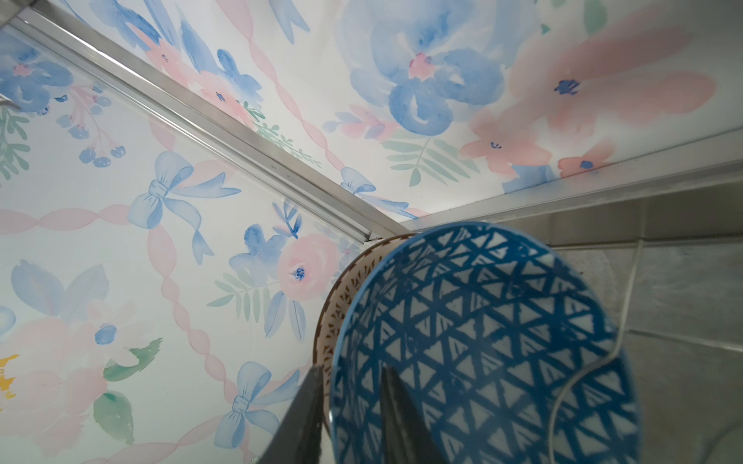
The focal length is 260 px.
**Question:** How far is the blue bowl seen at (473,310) beyond where the jaws currently end, along the gripper axis? Use centimetres. Roughly is fine.
**Answer:** 4

**Question:** Within 5 cm, is the end effector aimed at the blue bowl?
**Answer:** no

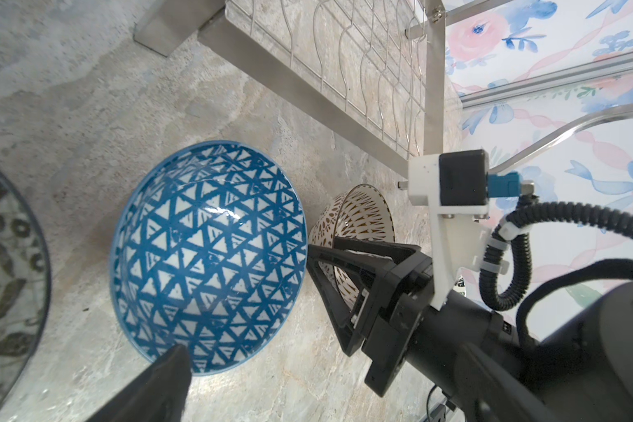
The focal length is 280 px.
**Question:** How far is the blue-white geometric bowl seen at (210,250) beyond where the jaws currently end, along the gripper axis? Use centimetres. Roughly is fine.
**Answer:** 10

**Question:** Within 5 cm, is the end effector aimed at the blue-white geometric bowl?
**Answer:** no

